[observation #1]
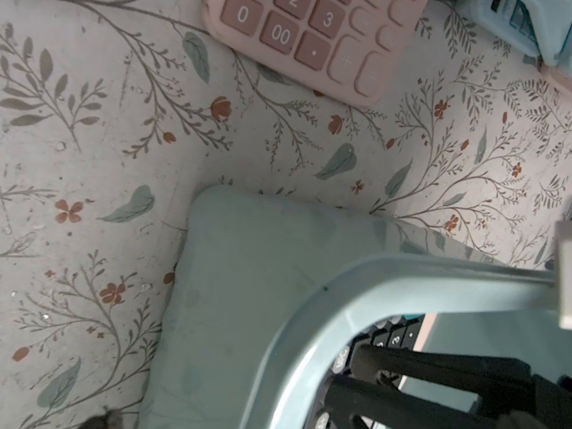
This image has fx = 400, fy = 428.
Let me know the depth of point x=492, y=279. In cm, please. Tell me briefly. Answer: Looks like 12.2 centimetres.
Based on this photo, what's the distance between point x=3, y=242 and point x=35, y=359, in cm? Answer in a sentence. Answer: It's about 6.4 centimetres.
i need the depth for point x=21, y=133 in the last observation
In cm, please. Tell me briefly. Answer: 17.4 centimetres.
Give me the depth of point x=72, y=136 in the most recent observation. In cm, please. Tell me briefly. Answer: Depth: 18.3 centimetres.
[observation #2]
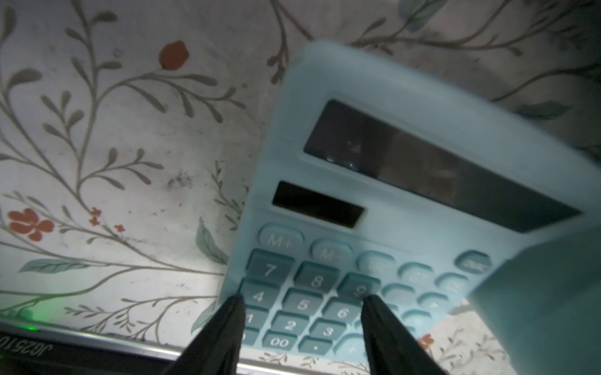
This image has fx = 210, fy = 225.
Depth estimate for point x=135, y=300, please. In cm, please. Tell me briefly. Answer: 11.4 centimetres, roughly.
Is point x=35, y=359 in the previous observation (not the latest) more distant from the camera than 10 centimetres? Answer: Yep
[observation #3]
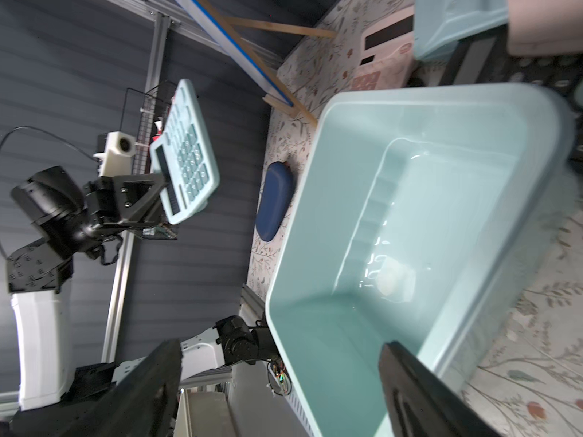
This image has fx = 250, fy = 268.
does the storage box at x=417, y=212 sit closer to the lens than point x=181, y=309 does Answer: Yep
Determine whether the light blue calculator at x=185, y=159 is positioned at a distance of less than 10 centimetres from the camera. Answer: Nope
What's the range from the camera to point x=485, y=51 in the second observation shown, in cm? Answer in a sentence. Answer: Its depth is about 8.6 centimetres.
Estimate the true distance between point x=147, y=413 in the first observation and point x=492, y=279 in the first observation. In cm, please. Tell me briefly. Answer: Best guess: 19.9 centimetres.
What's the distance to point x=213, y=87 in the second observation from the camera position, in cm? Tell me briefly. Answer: Somewhere near 8.1 centimetres.
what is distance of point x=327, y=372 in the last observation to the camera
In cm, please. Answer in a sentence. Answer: The depth is 28.7 centimetres.
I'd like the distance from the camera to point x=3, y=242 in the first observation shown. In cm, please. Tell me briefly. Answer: Roughly 18.5 centimetres.
